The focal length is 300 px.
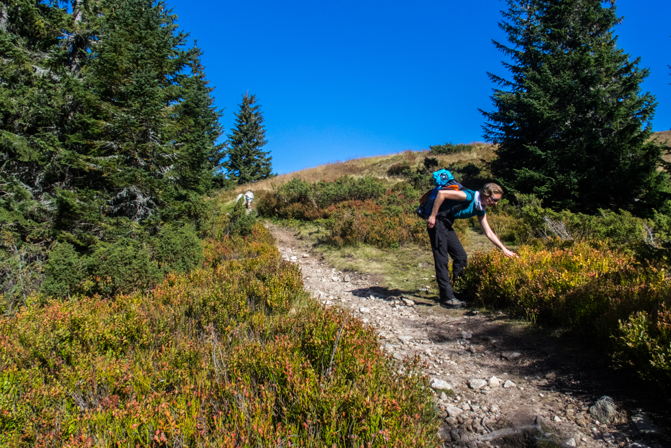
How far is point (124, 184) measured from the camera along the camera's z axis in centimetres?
783

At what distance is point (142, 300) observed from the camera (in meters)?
4.54

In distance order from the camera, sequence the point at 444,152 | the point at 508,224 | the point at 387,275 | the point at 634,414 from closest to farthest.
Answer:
1. the point at 634,414
2. the point at 387,275
3. the point at 508,224
4. the point at 444,152

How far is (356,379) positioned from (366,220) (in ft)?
27.7

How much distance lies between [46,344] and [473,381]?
13.1 ft

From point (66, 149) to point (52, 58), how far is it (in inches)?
126

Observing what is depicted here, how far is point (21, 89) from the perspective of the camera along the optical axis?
8.77 metres

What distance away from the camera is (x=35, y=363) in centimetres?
272

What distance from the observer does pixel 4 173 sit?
8742 millimetres

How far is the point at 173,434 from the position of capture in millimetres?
1671

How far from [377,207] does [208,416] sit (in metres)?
11.2

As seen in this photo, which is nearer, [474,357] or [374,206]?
[474,357]

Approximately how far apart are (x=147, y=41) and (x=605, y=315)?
11.9 m

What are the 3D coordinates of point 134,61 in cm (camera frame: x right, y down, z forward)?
(-555, -447, 831)

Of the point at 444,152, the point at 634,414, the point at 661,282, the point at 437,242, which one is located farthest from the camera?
the point at 444,152

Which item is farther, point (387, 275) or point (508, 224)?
point (508, 224)

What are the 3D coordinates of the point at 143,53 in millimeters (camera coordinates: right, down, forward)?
(-5314, -4716, 8336)

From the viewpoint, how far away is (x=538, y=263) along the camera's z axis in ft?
14.7

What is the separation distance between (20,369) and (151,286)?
338cm

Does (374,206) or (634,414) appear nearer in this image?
(634,414)

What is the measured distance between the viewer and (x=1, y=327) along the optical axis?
3480mm

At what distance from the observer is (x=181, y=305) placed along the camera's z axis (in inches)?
165

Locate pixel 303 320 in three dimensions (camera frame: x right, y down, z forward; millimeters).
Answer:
(-375, 1137, 3547)
